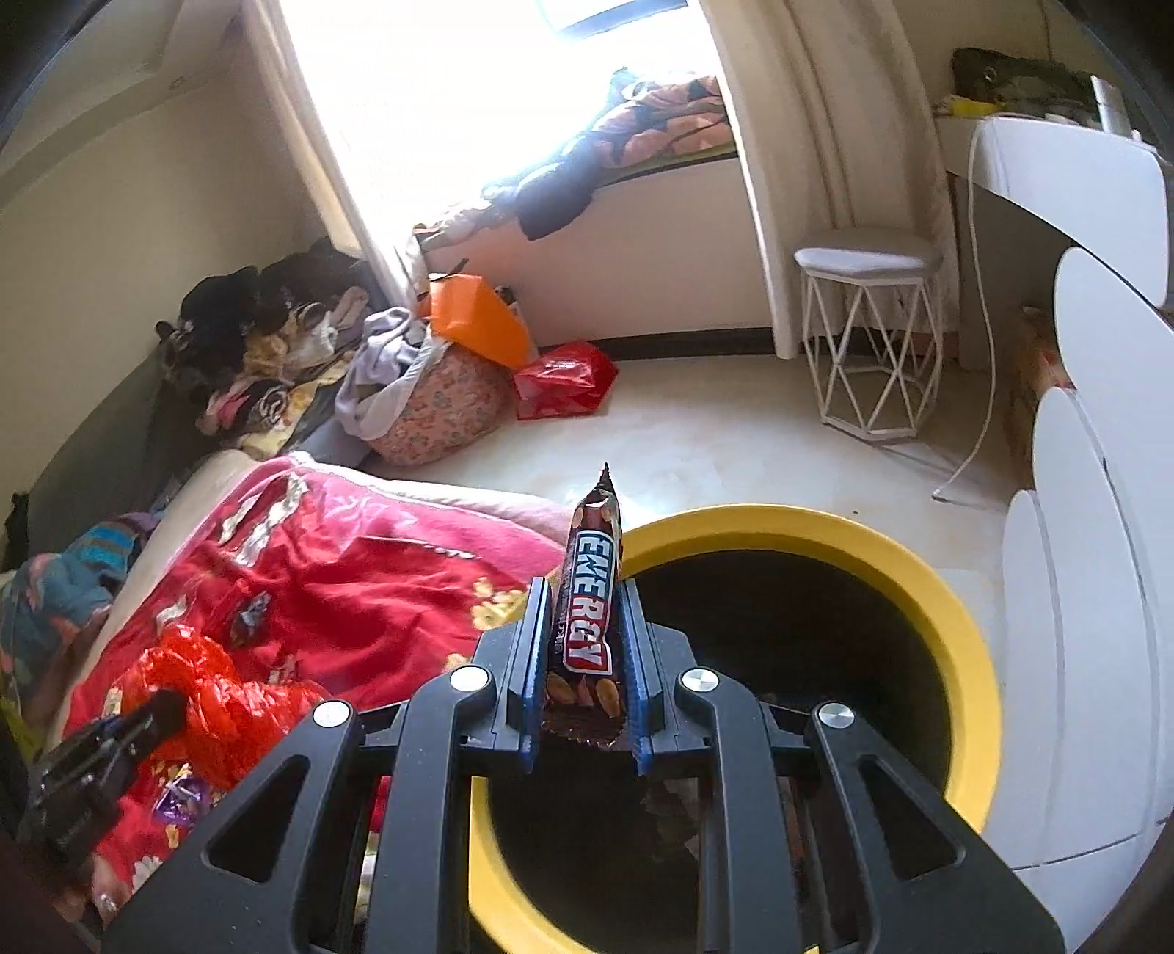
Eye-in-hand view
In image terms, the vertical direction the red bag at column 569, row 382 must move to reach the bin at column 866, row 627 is down.
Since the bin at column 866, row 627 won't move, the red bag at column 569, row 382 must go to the right in the image to meet it.
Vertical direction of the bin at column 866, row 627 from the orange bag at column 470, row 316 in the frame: down
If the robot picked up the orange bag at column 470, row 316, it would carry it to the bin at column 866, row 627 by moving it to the right in the frame.
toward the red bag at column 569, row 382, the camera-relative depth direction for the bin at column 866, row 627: farther
